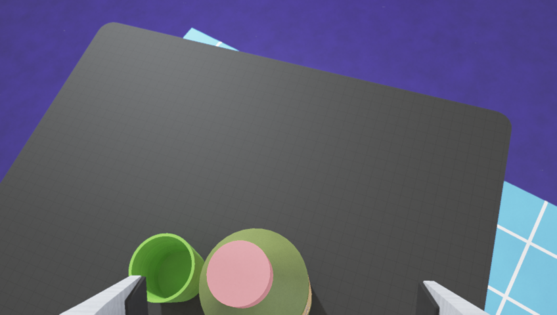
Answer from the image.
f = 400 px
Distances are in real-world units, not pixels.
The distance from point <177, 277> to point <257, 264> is 171 millimeters.
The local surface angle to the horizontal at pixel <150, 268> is 86°.
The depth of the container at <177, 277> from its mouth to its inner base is 44 millimeters.
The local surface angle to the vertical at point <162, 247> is 4°.
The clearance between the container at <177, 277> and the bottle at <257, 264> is 23 millimeters.
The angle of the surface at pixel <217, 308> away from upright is 32°.
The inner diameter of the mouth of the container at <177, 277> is 46 millimeters.
